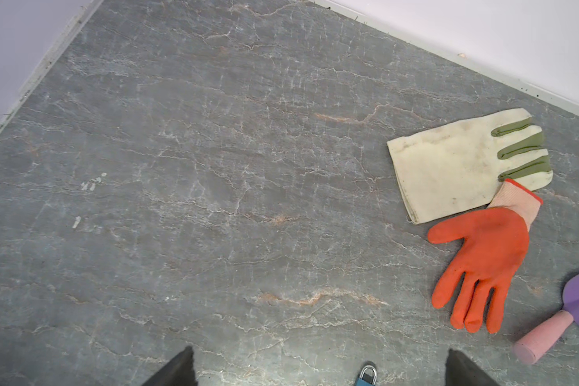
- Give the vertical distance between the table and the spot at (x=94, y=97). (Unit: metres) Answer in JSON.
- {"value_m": 0.000}
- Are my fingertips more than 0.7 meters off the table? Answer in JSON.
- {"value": false}
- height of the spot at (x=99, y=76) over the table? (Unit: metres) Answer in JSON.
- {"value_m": 0.000}
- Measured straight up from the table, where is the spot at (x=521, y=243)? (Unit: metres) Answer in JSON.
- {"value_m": 0.020}
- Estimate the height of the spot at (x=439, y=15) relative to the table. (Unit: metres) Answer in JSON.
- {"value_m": 0.034}
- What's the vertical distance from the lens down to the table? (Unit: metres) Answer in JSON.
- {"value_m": 0.370}
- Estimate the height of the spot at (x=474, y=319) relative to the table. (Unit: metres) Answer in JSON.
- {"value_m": 0.019}
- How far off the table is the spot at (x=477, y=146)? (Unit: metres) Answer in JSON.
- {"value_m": 0.015}
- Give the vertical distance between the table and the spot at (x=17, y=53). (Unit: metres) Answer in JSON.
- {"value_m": 0.019}
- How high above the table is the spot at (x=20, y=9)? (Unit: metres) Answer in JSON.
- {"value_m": 0.040}
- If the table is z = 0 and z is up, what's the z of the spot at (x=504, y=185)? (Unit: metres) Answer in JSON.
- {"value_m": 0.021}
